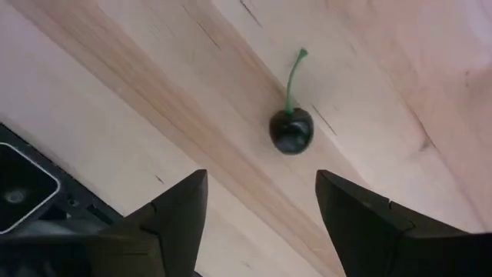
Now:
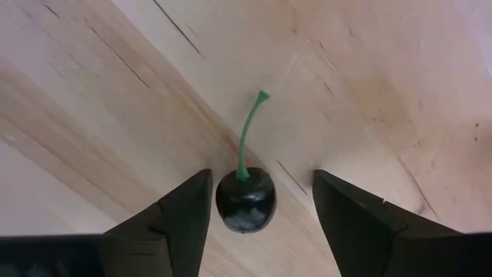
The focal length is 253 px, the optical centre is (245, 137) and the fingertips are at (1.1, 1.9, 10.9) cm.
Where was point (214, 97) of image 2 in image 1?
[267, 55]
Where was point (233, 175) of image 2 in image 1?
[281, 112]
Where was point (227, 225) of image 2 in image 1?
[277, 147]
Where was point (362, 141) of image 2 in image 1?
[377, 88]
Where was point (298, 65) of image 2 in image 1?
[330, 30]
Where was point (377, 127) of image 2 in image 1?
[389, 77]
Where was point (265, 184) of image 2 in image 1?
[307, 118]
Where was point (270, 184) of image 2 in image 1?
[310, 119]
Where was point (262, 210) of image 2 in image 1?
[303, 138]
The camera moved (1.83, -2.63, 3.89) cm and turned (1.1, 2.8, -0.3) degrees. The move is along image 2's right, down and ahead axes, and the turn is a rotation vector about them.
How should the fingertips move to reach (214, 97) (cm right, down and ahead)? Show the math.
Match in image 1: (267, 55)
Lens distortion: small
Without the rotation = (267, 55) rotated by (-1.1, -2.8, 0.3) degrees = (255, 61)
Disparity in x = 255 - 214 = 41 px
Pixels from centre = 255 - 245 = 10 px
Depth = (focal length * move right - pixels from centre * move ahead) / disparity = (253 * 1.83 - 10 * 3.89) / 41 = (462.99 - 38.9) / 41 = 424.09 / 41 = 10.3 cm
Right of the camera = (x - centre x) * depth / focal length = (214 - 245) * 10.3 / 253 = -1.3 cm
Down from the camera = (y - centre y) * depth / focal length = (97 - 137) * 10.3 / 253 = -1.6 cm
Offset = (right, down, depth) - fingertips = (-1.3, -1.6, 10.3) - (1.1, 1.9, 10.9) = (-2.4, -3.5, -0.6) cm
Between the fingers? no
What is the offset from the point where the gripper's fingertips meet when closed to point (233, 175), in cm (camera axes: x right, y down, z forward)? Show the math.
Match in image 1: (281, 112)
Lens distortion: small
Without the rotation = (281, 112) rotated by (-1.1, -2.8, 0.3) degrees = (269, 117)
Disparity in y = 117 - 175 = -58 px
Pixels from centre = 117 - 137 = -20 px
Depth = (focal length * move down - pixels from centre * move ahead) / disparity = (253 * (-2.63) - (-20) * 3.89) / (-58) = (-665.39 - (-77.8)) / (-58) = -587.59 / (-58) = 10.1 cm
Right of the camera = (x - centre x) * depth / focal length = (233 - 245) * 10.1 / 253 = -0.5 cm
Down from the camera = (y - centre y) * depth / focal length = (175 - 137) * 10.1 / 253 = 1.5 cm
Offset = (right, down, depth) - fingertips = (-0.5, 1.5, 10.1) - (1.1, 1.9, 10.9) = (-1.6, -0.4, -0.8) cm
Between the fingers? yes
